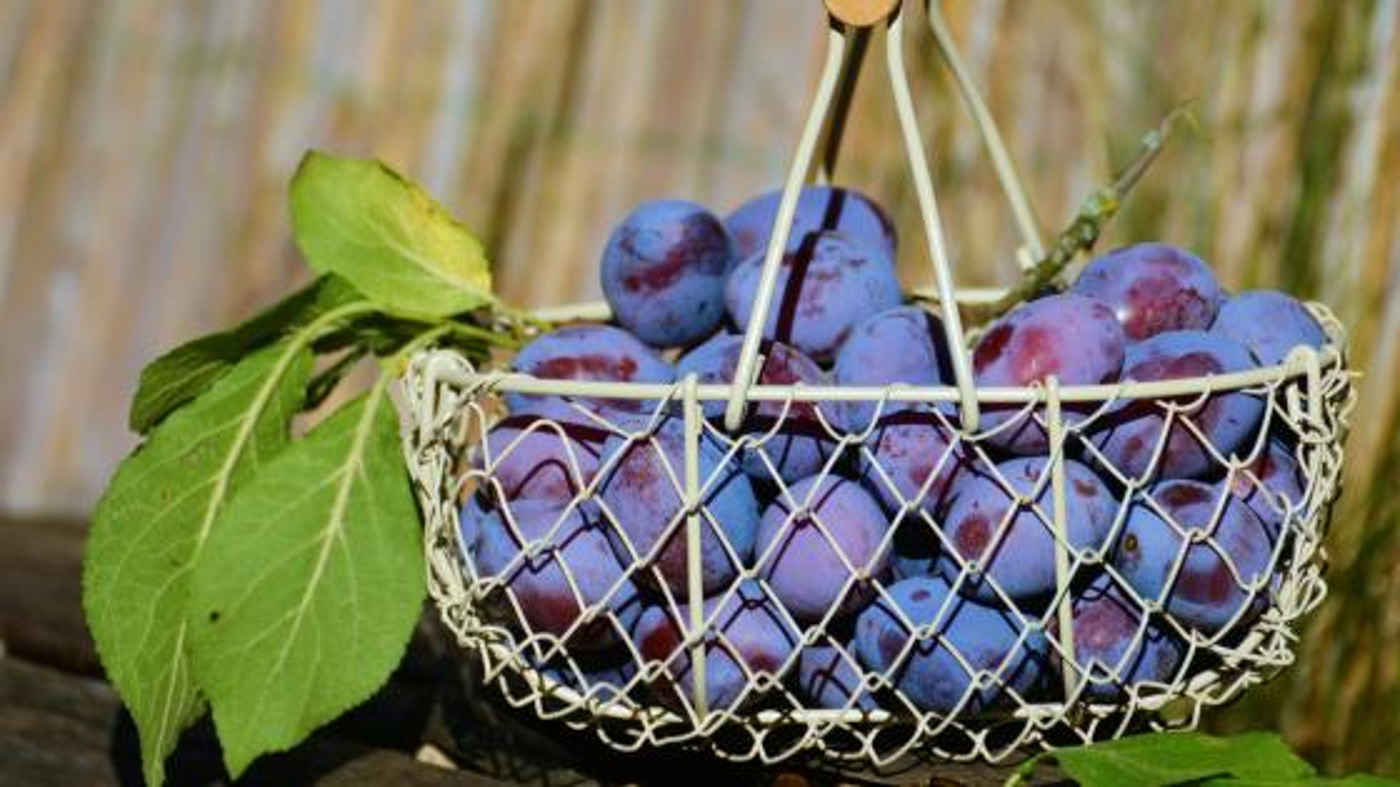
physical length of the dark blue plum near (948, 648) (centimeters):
4
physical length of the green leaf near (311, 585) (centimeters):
10
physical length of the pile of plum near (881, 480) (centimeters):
18
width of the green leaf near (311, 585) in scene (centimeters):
5
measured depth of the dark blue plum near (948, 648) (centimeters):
64
